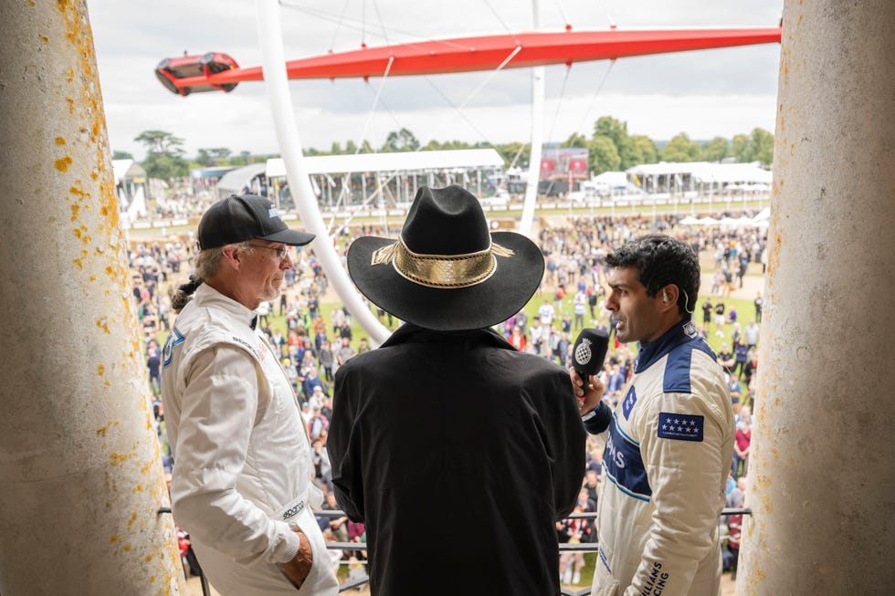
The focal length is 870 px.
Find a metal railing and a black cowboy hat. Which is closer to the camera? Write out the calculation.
Metal railing: at (359, 548), depth ≈ 229.1 cm
Black cowboy hat: at (447, 266), depth ≈ 150.8 cm
Comparison: 150.8 < 229.1
Closer: black cowboy hat
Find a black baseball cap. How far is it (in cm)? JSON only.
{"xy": [246, 223], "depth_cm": 196.2}
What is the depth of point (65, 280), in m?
1.975
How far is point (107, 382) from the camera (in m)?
2.067
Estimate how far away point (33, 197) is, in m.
1.917
